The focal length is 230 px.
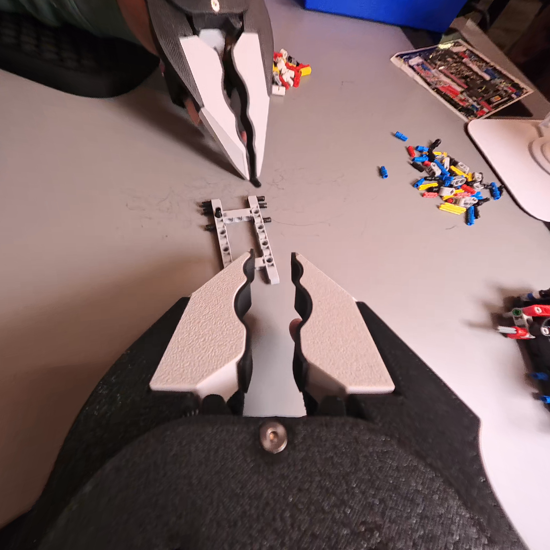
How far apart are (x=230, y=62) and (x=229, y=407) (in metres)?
0.26

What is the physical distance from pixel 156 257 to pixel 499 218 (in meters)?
0.35

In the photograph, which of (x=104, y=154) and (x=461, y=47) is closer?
(x=104, y=154)

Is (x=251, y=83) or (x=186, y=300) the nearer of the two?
(x=186, y=300)

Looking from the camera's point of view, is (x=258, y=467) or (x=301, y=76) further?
(x=301, y=76)

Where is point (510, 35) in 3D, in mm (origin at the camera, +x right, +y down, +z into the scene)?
(2444, -2486, 2391)

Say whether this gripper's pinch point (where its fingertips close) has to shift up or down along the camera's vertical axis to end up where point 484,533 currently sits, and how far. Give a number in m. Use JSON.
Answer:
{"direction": "down", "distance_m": 0.057}

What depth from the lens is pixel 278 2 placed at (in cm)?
38.1

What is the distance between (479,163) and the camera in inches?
11.35

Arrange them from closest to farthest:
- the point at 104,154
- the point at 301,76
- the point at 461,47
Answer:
the point at 104,154
the point at 301,76
the point at 461,47

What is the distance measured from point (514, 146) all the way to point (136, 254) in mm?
471

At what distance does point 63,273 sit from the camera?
0.546 ft

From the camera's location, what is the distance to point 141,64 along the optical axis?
0.25 meters

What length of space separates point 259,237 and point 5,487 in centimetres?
20.5

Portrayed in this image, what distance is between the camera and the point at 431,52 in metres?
0.39

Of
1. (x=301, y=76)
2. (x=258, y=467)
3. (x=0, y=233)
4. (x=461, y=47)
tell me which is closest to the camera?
(x=258, y=467)

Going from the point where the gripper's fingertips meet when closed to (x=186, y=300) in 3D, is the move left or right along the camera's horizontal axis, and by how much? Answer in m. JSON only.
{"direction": "left", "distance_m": 0.036}

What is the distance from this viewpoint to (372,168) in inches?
10.13

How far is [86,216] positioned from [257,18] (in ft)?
0.68

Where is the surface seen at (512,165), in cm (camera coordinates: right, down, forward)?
(29.8, -13.8, 29.0)

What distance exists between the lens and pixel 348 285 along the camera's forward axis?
0.643 feet

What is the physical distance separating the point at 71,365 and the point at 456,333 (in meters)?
0.28

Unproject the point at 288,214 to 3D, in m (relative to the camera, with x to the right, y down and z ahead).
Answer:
(0.013, -0.057, 0.216)

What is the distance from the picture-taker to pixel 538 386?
0.18 m

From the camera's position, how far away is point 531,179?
0.28 meters

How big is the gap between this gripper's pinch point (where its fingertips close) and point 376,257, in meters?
0.11

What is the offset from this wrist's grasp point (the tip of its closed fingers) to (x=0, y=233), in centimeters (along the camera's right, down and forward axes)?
(-20.3, -1.6, 1.8)
